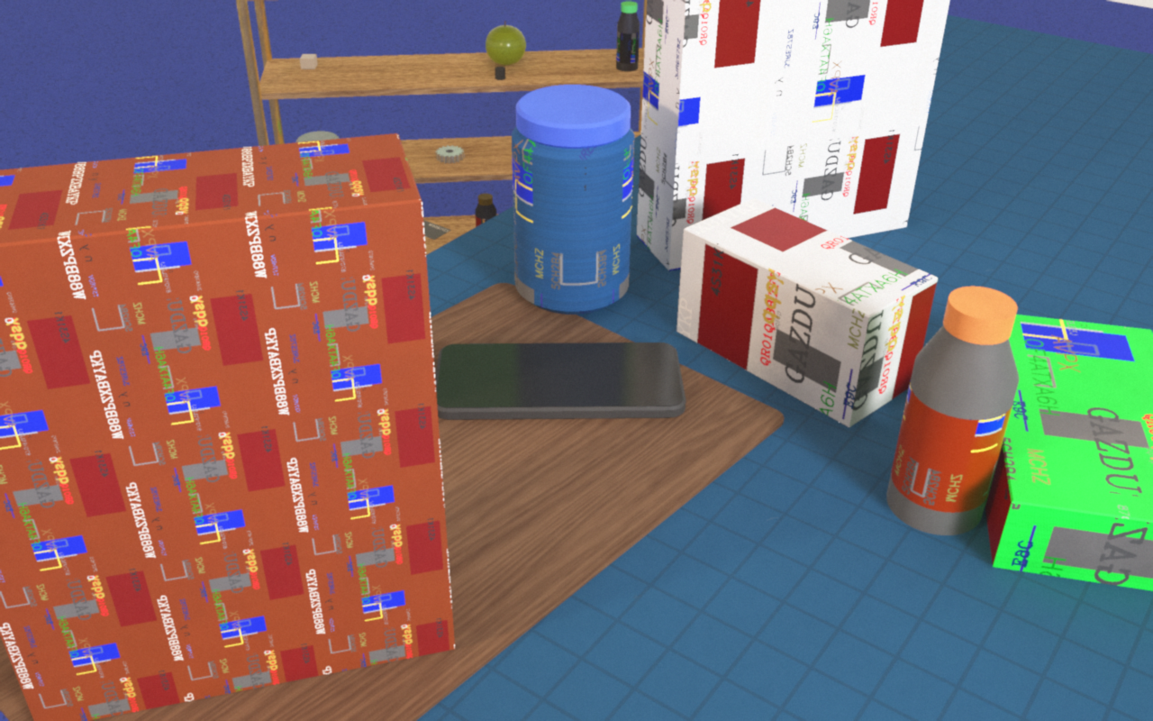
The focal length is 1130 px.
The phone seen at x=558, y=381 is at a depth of 647 mm.
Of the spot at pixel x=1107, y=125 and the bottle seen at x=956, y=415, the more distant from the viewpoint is the spot at pixel x=1107, y=125.
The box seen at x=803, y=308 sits 622 mm from the camera.
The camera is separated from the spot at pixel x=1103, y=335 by 635 mm.
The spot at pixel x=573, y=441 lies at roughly 615 mm from the camera.
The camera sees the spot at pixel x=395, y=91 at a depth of 2066 mm.
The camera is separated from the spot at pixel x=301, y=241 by 368 mm.
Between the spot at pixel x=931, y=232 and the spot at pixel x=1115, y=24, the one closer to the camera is the spot at pixel x=931, y=232.
